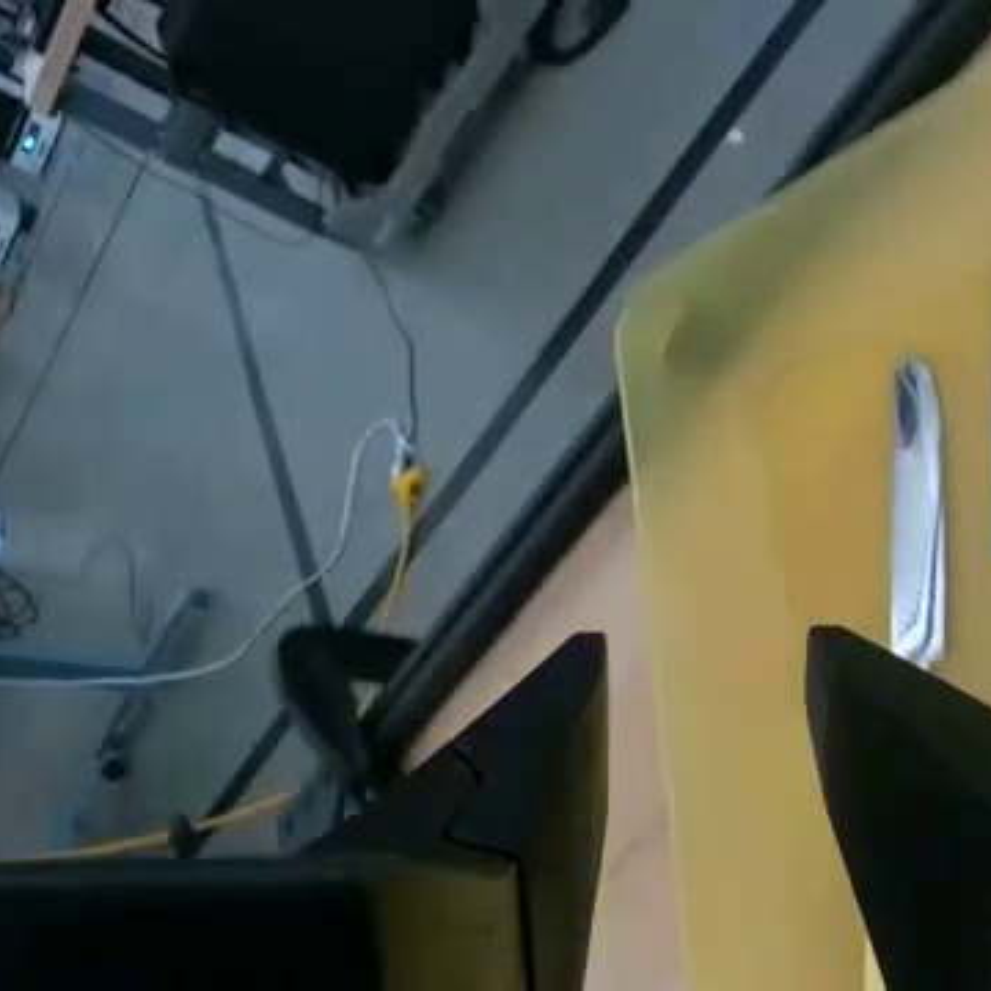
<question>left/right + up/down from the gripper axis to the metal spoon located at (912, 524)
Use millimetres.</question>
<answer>Right: 81 mm; down: 45 mm</answer>
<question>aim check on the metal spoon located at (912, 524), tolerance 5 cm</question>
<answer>No</answer>
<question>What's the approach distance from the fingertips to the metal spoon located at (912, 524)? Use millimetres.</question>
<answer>162 mm</answer>
